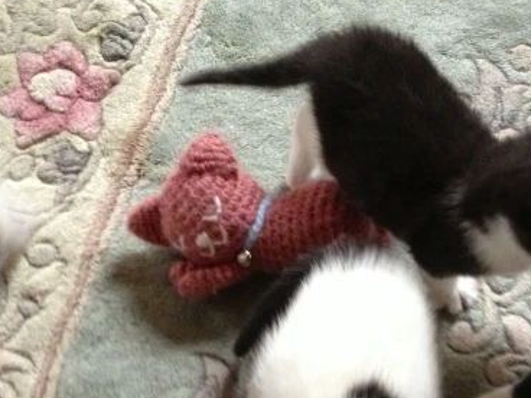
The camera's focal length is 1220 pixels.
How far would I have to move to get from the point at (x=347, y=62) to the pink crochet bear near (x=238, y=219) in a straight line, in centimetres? approximately 11.1 cm
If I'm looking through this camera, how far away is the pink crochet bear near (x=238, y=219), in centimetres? approximately 72.3 cm
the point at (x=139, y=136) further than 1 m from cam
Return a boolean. false
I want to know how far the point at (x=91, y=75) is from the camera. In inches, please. approximately 32.5 in
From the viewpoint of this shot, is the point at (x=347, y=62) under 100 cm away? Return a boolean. true
